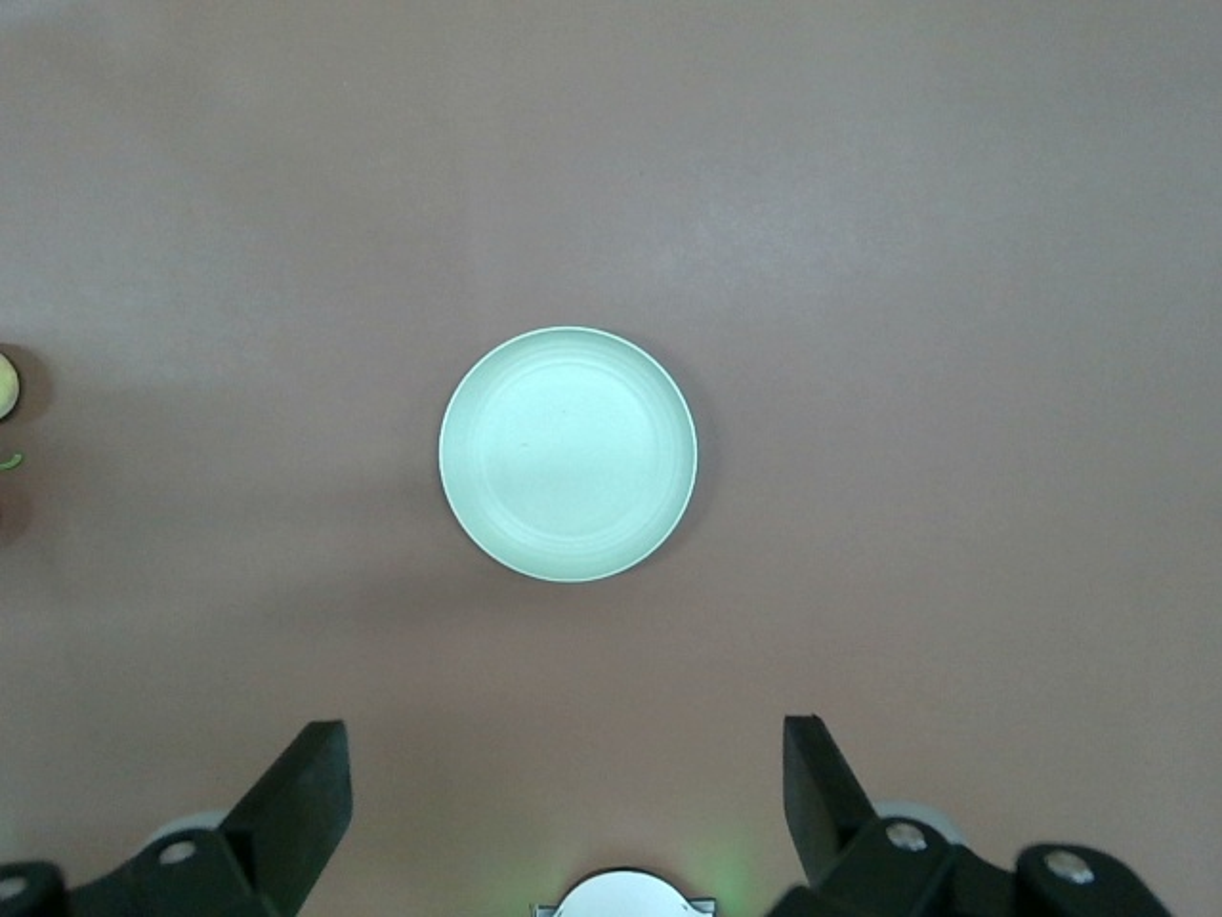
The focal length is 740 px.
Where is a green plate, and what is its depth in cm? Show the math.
Position in the image: (566, 428)
Edges: (440, 454), (695, 454)
Size in the image = 695 - 440 = 255 px
Physical size: about 22.3 cm
Distance from the camera = focal length * physical size / size in the image = 740 * 22.3 / 255 = 64.7 cm
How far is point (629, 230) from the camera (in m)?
0.630
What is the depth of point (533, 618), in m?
0.684
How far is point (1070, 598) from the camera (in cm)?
67.0
